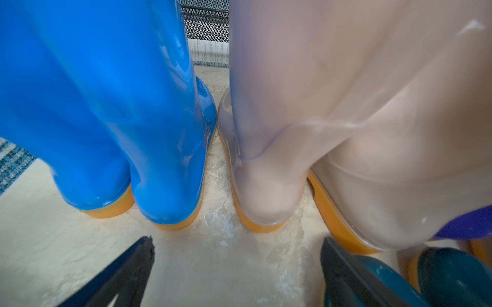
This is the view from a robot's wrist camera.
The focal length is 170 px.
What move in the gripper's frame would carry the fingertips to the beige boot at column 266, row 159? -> Right by 0.7 in, then up by 1.2 in, then forward by 1.5 in
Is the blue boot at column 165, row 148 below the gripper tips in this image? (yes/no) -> No
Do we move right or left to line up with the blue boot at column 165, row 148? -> Left
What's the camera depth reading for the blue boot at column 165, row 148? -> About 4.4 in
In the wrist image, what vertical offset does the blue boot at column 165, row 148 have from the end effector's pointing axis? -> Up by 1.5 in
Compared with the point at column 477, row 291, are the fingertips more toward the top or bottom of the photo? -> Top
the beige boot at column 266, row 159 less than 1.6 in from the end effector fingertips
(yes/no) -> No
